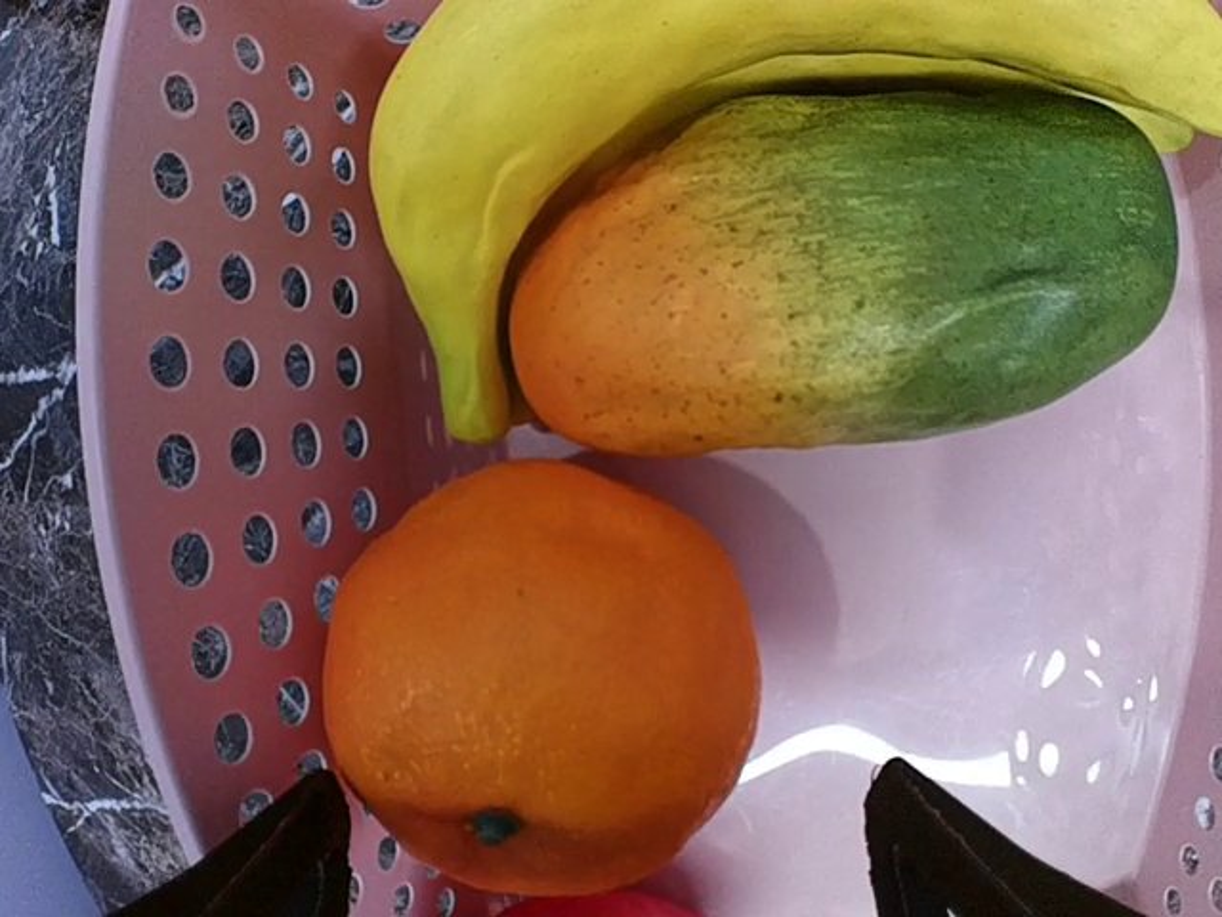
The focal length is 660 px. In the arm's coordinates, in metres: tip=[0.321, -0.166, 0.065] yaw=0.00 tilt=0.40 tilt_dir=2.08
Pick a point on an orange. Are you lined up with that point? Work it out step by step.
Orange: pixel (539, 681)
Going straight down, the gripper lands at: (610, 808)
Gap right in the image ≈ -0.007 m
Gap up in the image ≈ 0.027 m
Image right, in the arm's axes = (cos(yaw), sin(yaw)) = (cos(0.00), sin(0.00)) = (1.000, 0.000)
Image up, in the arm's axes = (-sin(yaw), cos(yaw)) = (0.000, 1.000)
Move = gap right × image right + gap up × image up = -0.007 × (1.000, 0.000) + 0.027 × (0.000, 1.000) = (-0.007, 0.027) m
New position = tip + move = (0.321, -0.166) + (-0.007, 0.027) = (0.314, -0.139) m
Distance to move = √((-0.007)² + 0.027²) = 0.028 m
Lined up (within 0.02 m)? 0.028 ≥ 0.02, so no
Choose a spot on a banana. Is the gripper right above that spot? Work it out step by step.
Banana: pixel (573, 98)
Going straight down, the gripper lands at: (610, 808)
Gap right in the image ≈ -0.001 m
Gap up in the image ≈ 0.102 m
Image right, in the arm's axes = (cos(yaw), sin(yaw)) = (cos(0.00), sin(0.00)) = (1.000, 0.000)
Image up, in the arm's axes = (-sin(yaw), cos(yaw)) = (0.000, 1.000)
Move = gap right × image right + gap up × image up = -0.001 × (1.000, 0.000) + 0.102 × (0.000, 1.000) = (-0.001, 0.102) m
New position = tip + move = (0.321, -0.166) + (-0.001, 0.102) = (0.320, -0.064) m
Distance to move = √((-0.001)² + 0.102²) = 0.102 m
Lined up (within 0.02 m)? 0.102 ≥ 0.02, so no
